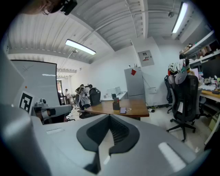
How long would a straight line from the surface at <76, 83> to the brown box-shaped pen holder @ <116, 104> be, in feet? Use a full sentence.

The surface at <76, 83> and the brown box-shaped pen holder @ <116, 104> sit about 13.9 feet from each other.

Note to self: check how much farther the surface at <114, 59> is from the camera than the surface at <83, 47>. Use feet. Use a full sentence.

Along the optical axis, the surface at <114, 59> is offset behind the surface at <83, 47> by 2.9 feet.

Can you measure the surface at <124, 90> to the surface at <100, 83>, in feet? Use a full sentence.

Between the surface at <124, 90> and the surface at <100, 83>, the distance is 4.1 feet.

Which is the closer of the two, the brown box-shaped pen holder @ <116, 104> or the surface at <76, 83>? Use a full sentence.

Depth-wise, of the brown box-shaped pen holder @ <116, 104> and the surface at <76, 83>, the nearer is the brown box-shaped pen holder @ <116, 104>.

